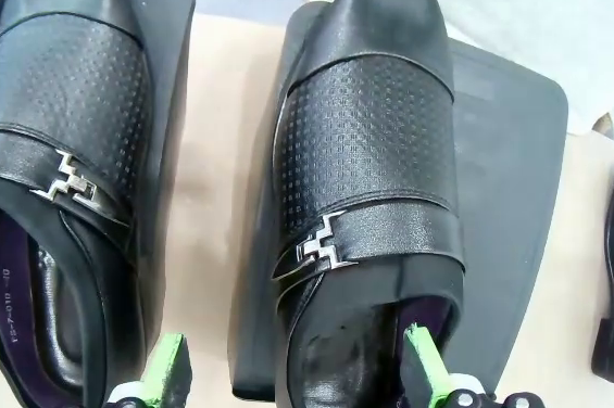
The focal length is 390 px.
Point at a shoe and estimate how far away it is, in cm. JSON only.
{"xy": [368, 266], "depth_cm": 14.5}
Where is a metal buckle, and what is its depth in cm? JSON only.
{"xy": [74, 181], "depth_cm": 14.1}
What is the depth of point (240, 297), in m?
0.240
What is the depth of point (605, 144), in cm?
36.8
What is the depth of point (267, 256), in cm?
22.6
